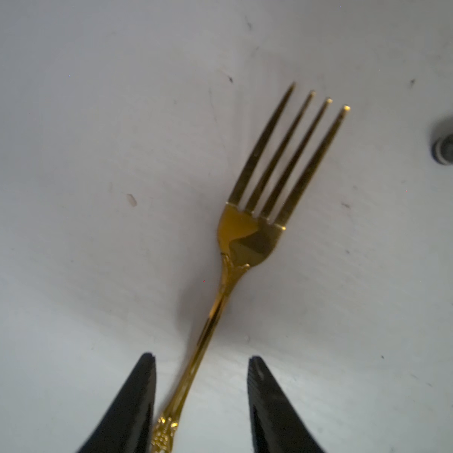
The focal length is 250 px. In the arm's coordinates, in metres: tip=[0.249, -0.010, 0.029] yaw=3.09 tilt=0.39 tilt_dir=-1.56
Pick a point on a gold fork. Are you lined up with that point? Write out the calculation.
Gold fork: at (253, 231)
Spot straight below the gripper: (204, 336)
Offset right in the picture ≈ 0.022 m
Offset up in the picture ≈ 0.045 m
Picture right, in the arm's axes = (cos(yaw), sin(yaw)) = (cos(3.09), sin(3.09)) = (-0.999, 0.052)
Picture up, in the arm's axes = (-sin(yaw), cos(yaw)) = (-0.052, -0.999)
Move = offset right × picture right + offset up × picture up = 0.022 × (-0.999, 0.052) + 0.045 × (-0.052, -0.999) = (-0.024, -0.044) m
Target = tip + move = (0.249, -0.010) + (-0.024, -0.044) = (0.225, -0.054) m
Length of the move = √((-0.024)² + (-0.044)²) = 0.050 m
Lined up (within 0.02 m)? 0.050 ≥ 0.02, so no
